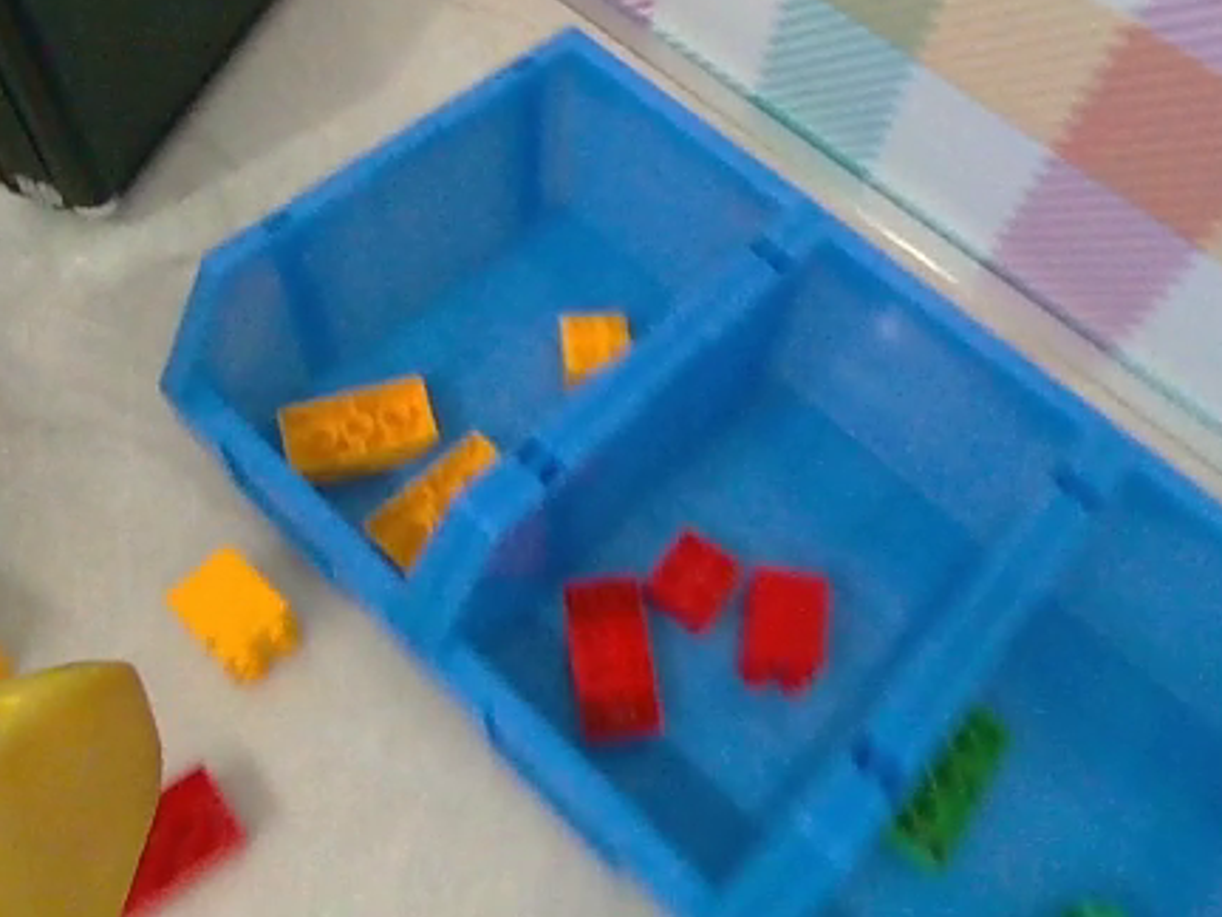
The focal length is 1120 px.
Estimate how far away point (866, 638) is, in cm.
49.1
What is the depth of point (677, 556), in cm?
47.9
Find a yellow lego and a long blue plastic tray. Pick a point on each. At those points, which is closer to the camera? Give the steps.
Yellow lego: at (224, 604), depth ≈ 43.2 cm
Long blue plastic tray: at (801, 408), depth ≈ 55.1 cm
Compare the depths: 43.2 < 55.1
Closer: yellow lego
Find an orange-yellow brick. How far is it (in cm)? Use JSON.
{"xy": [405, 522], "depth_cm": 47.2}
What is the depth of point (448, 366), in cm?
54.1
